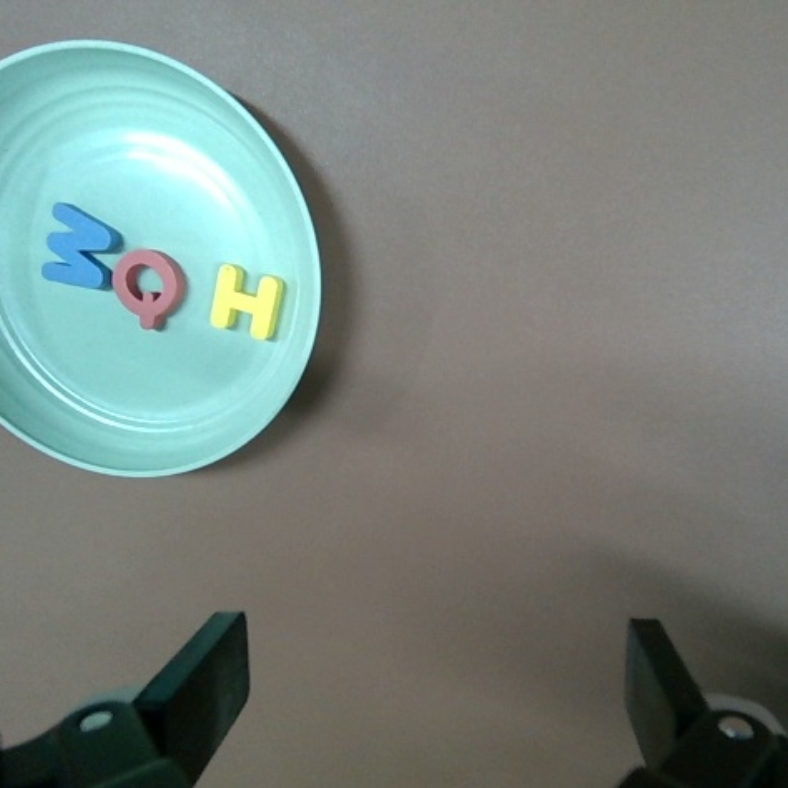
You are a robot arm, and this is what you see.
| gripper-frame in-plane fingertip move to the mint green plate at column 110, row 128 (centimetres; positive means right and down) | -17, -18 |
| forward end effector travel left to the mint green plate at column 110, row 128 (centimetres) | 16 |
